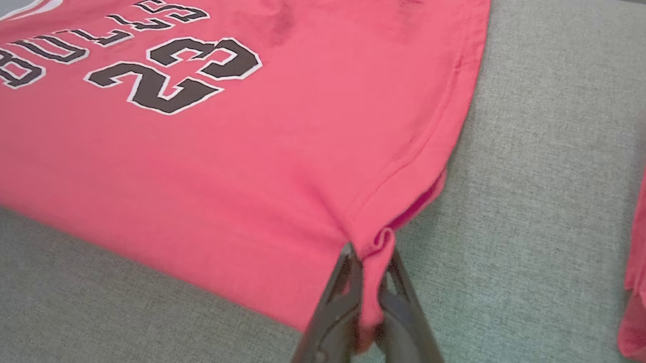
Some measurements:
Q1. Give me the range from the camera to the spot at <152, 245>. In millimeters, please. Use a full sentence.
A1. The scene depth at the spot at <152, 245> is 163 millimeters.

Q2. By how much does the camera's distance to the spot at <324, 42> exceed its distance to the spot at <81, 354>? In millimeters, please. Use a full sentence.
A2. Relative to the spot at <81, 354>, the spot at <324, 42> is further back by 76 millimeters.

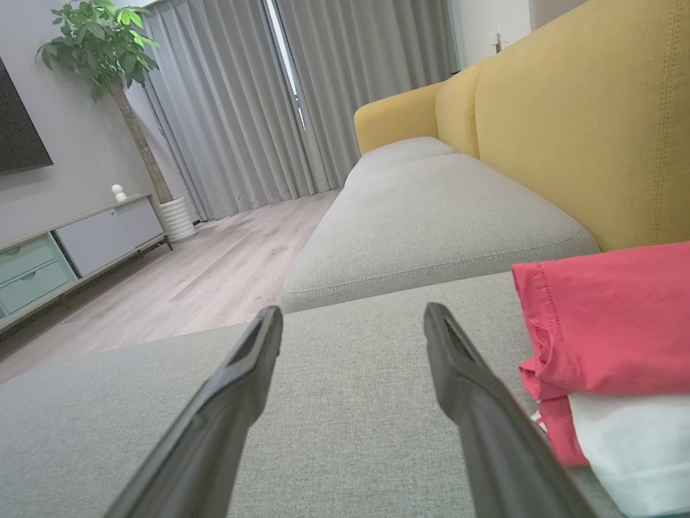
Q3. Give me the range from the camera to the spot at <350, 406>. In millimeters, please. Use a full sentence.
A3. The scene depth at the spot at <350, 406> is 250 millimeters.

